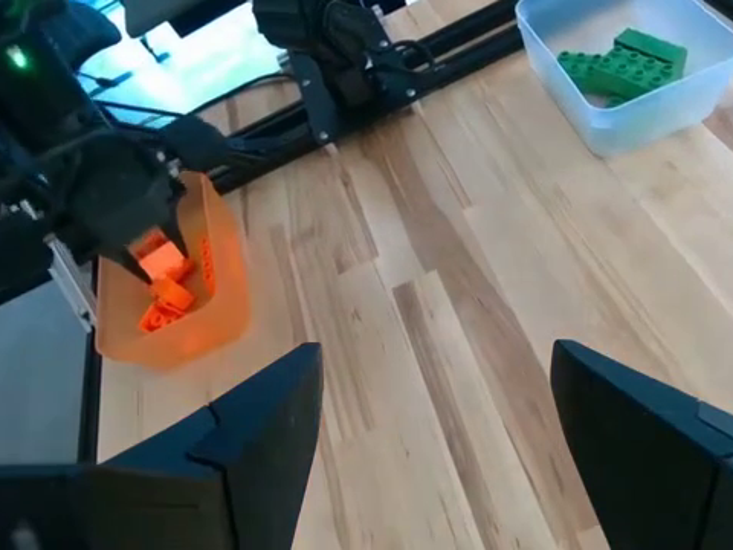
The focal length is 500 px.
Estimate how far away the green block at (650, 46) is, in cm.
47.2
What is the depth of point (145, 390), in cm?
48.2
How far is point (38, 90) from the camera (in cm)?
30.2
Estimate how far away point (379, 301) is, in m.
0.45
